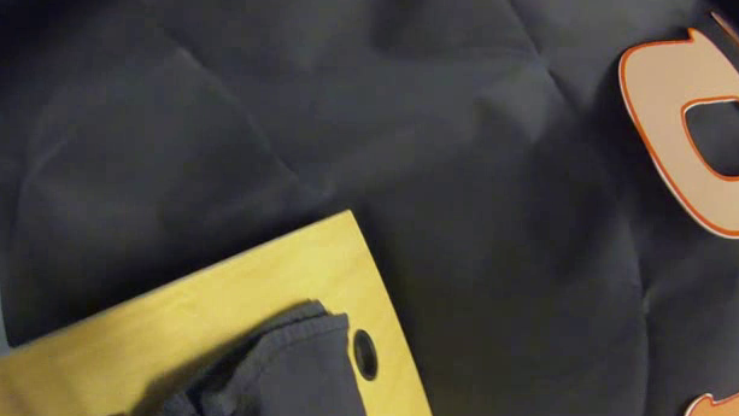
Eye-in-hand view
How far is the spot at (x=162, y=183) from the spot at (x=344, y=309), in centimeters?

about 32.4 cm

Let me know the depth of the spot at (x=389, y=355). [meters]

about 0.423 m

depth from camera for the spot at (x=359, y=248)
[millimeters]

about 466 mm

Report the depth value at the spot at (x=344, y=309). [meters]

about 0.360 m

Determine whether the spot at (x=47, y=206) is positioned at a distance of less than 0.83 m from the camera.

yes

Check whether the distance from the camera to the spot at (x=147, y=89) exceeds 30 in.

no

